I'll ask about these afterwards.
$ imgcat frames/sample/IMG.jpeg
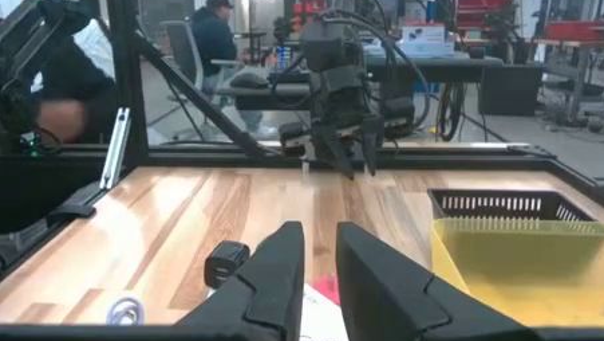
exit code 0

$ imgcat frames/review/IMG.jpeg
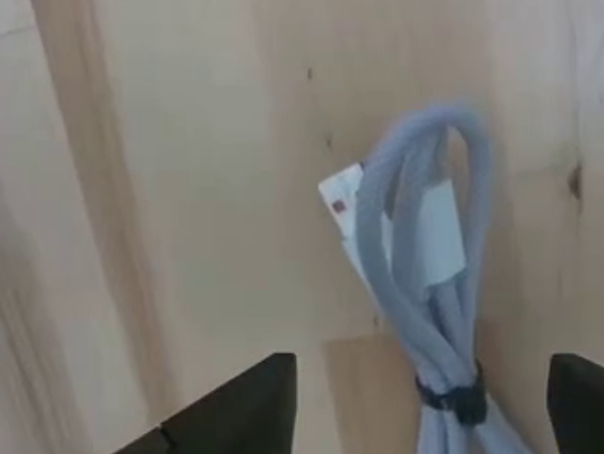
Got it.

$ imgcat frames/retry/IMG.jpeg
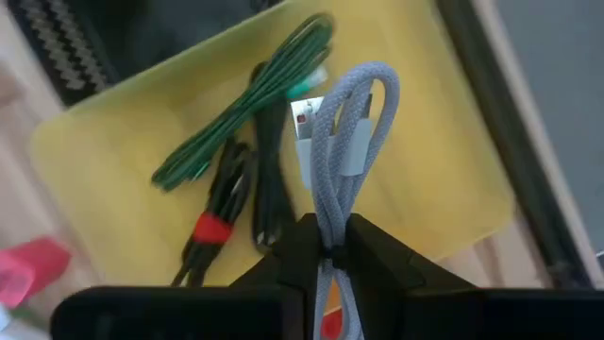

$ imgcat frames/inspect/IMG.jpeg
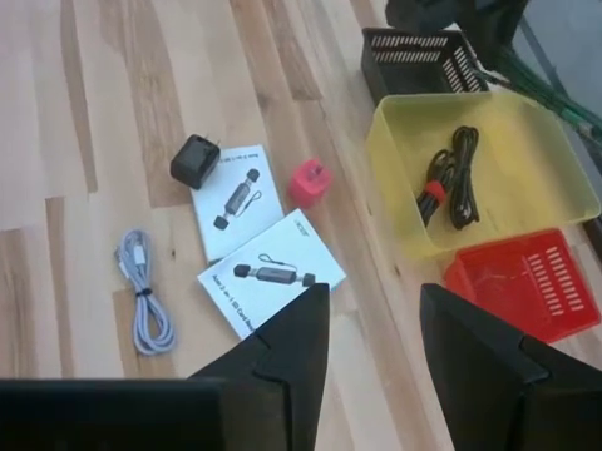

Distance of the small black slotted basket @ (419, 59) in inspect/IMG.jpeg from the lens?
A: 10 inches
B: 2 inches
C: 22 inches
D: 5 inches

C

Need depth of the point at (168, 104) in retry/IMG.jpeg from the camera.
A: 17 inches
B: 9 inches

B

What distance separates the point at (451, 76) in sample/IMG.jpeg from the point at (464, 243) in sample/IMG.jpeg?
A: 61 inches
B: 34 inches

B

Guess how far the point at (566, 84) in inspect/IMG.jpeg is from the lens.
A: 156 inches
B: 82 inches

B

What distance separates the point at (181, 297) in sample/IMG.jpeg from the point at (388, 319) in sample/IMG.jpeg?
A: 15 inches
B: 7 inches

A

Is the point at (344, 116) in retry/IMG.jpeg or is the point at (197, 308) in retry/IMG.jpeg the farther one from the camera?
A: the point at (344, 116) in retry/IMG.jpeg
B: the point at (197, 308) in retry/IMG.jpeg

A

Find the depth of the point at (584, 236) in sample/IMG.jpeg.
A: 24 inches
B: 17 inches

B

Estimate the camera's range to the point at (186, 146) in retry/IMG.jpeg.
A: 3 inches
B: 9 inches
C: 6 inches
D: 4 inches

B

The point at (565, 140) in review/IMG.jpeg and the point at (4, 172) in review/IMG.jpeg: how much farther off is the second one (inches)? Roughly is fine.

1 inch.

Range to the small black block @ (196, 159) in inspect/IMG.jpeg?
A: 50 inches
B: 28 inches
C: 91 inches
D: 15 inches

D

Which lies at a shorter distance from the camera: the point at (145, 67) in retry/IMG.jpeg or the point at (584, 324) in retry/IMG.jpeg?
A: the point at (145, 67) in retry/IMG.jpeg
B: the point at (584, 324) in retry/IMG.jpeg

B

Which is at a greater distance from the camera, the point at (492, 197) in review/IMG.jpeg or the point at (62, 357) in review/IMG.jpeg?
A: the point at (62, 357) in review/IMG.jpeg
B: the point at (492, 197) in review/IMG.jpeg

A

